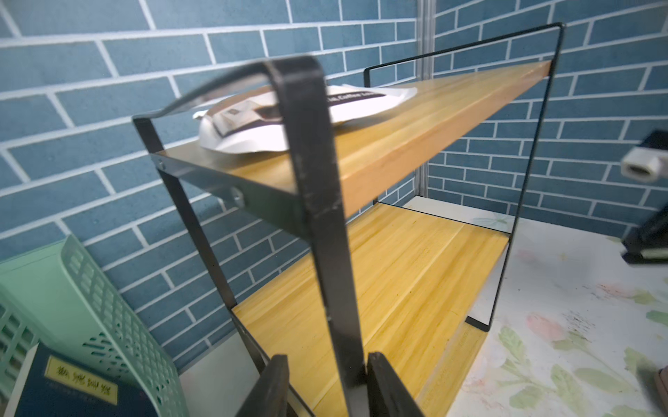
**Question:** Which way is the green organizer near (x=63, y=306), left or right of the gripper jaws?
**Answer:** I'd say left.

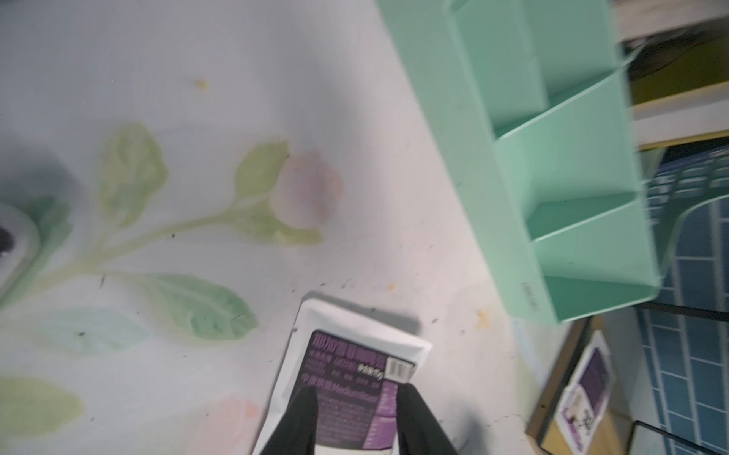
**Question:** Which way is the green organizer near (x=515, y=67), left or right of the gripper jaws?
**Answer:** I'd say right.

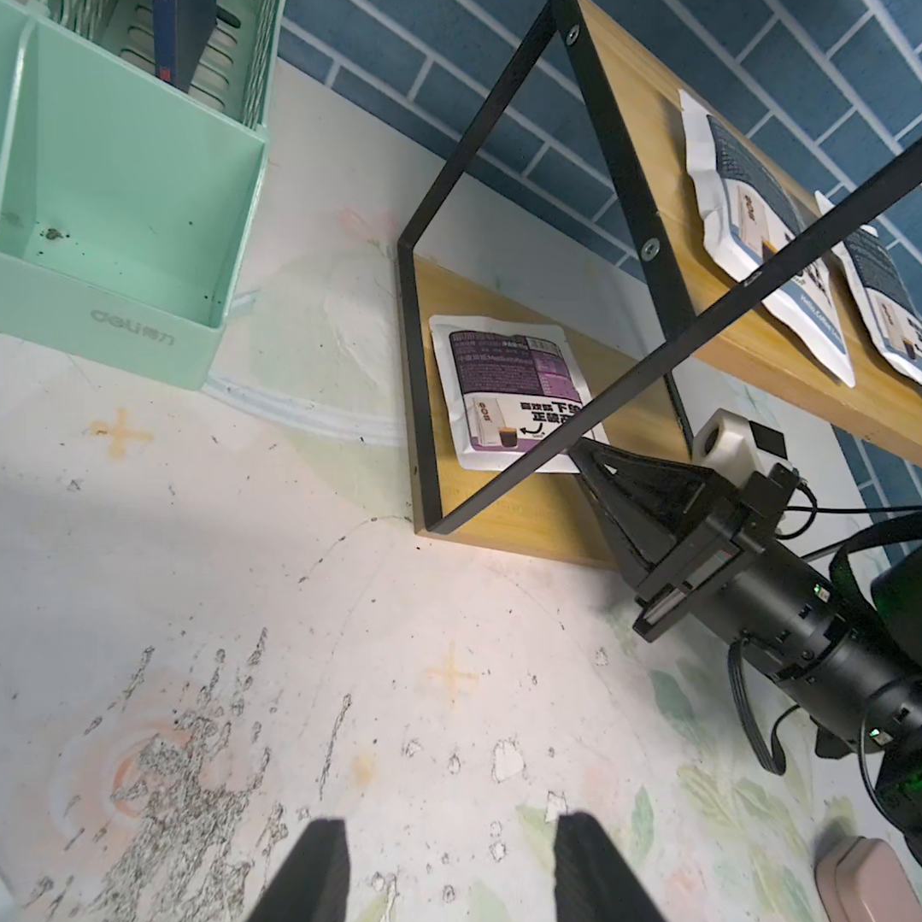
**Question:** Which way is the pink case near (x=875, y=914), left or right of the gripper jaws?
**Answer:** I'd say right.

